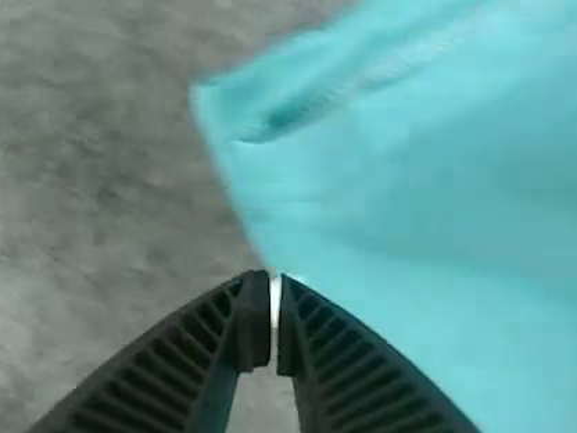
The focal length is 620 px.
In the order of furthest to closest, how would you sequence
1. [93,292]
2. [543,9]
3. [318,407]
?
[93,292], [543,9], [318,407]

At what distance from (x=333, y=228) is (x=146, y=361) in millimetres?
104

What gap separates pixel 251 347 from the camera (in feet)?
0.40

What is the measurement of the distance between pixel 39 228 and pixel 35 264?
0.01m

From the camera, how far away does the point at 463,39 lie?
0.590 ft

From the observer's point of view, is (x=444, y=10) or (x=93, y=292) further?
(x=93, y=292)

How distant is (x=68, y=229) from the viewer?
0.669ft

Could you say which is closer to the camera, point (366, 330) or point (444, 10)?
point (366, 330)

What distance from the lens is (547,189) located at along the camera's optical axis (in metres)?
0.19

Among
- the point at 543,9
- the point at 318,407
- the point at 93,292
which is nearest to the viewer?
the point at 318,407

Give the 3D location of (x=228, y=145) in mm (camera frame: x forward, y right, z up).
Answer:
(194, -19, 22)

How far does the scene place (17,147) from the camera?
0.20 m

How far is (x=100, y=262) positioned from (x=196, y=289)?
0.03 meters

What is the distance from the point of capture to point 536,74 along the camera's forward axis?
0.18 metres

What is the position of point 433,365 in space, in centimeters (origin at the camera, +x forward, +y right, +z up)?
(21.3, 4.9, -5.0)

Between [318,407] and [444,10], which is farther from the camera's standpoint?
[444,10]

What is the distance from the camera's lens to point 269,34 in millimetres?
184

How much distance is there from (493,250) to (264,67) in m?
0.09

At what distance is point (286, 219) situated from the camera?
0.655 ft

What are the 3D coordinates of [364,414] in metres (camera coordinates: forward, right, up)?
(0.093, 0.011, -0.029)

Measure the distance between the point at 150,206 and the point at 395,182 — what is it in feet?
0.26

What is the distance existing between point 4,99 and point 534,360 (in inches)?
7.47

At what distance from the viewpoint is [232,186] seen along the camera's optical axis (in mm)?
198
